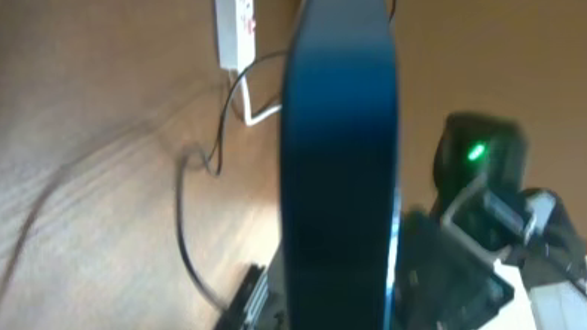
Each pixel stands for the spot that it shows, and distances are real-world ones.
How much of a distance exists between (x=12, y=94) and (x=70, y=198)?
0.089 meters

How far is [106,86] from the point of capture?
38.2 centimetres

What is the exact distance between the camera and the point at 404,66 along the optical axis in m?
0.908

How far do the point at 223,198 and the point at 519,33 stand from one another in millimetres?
591

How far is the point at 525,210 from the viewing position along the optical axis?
30.7 centimetres

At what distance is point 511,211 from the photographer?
30.6 centimetres

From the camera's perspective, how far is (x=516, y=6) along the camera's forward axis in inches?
31.37

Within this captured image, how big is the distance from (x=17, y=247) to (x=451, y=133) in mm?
322

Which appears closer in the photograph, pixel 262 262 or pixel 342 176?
pixel 342 176

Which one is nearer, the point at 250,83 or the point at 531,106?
the point at 250,83

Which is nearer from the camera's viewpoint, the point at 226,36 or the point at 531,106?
the point at 226,36

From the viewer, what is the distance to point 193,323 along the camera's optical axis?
23.19 inches

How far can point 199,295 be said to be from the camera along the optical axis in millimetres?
599

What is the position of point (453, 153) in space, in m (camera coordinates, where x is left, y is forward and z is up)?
(-0.135, 0.391, 0.009)

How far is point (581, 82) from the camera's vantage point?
81.2cm

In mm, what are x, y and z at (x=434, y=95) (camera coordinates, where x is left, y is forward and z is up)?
(-276, 913, 135)

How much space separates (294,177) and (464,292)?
313 millimetres
